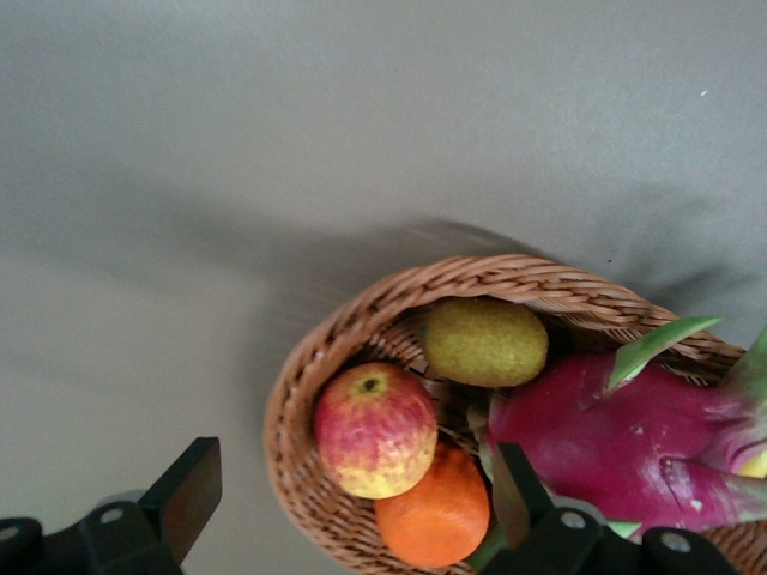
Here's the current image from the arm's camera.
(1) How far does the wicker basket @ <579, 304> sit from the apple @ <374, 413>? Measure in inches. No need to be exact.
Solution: ~5 in
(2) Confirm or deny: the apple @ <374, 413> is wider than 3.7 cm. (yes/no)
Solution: yes
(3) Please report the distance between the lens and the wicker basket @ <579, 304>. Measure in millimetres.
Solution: Close to 226 mm.
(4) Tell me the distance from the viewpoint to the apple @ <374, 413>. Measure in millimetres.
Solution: 241 mm.
